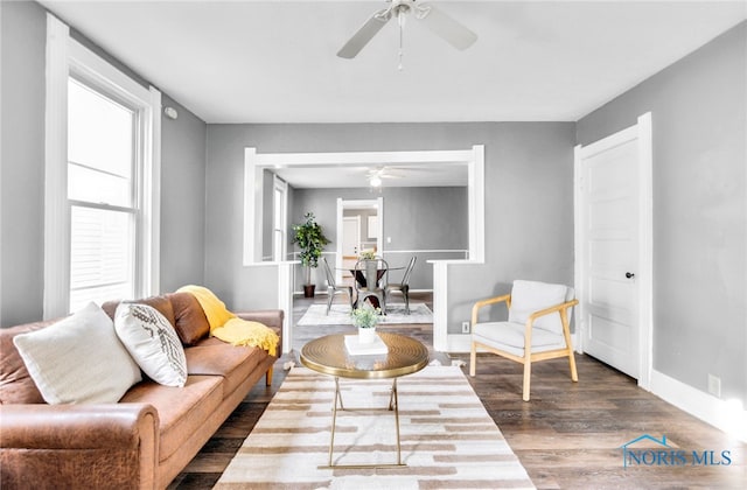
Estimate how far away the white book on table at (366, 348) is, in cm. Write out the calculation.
Edges: (344, 345), (386, 345)
True span ~ 26.0 cm
Apparent span = 386 - 344 = 42 px
Focal length ~ 370 px
Distance from the camera = focal length * true span / apparent span = 370 * 26.0 / 42 = 229.0 cm
